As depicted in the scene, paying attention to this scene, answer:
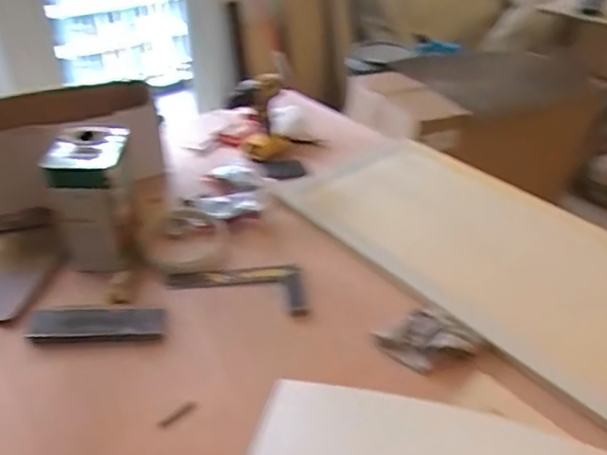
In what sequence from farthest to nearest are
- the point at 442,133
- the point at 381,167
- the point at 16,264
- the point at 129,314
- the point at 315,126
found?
the point at 442,133, the point at 315,126, the point at 381,167, the point at 16,264, the point at 129,314

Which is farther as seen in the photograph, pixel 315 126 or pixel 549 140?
pixel 549 140

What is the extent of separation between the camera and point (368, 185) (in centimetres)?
123.3

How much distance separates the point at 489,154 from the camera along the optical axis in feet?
6.555

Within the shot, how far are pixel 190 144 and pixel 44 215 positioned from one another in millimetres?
498

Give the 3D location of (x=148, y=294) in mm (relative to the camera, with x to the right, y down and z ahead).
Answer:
(-279, 121, 943)

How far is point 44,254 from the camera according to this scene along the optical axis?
1.069 meters

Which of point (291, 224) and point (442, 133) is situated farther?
point (442, 133)

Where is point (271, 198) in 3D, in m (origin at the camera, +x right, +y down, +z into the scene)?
(-0.073, -0.065, 1.196)

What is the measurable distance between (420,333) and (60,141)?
0.714 metres

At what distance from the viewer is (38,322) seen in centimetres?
88.7

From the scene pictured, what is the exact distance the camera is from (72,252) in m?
0.992

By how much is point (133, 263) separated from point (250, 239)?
10.49 inches

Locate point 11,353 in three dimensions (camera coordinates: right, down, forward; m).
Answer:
(-0.498, 0.215, 0.893)

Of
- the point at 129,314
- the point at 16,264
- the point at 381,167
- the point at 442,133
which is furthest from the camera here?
the point at 442,133

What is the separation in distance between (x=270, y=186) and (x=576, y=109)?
1.285 metres

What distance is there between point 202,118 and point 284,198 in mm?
438

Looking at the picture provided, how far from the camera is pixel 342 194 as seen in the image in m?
1.227

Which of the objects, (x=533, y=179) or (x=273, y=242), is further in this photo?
(x=533, y=179)

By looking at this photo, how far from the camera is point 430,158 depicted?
1.267 metres

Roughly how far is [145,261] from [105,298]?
0.099 metres

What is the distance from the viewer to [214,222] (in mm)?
1158

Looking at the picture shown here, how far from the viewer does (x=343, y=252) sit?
3.395 feet
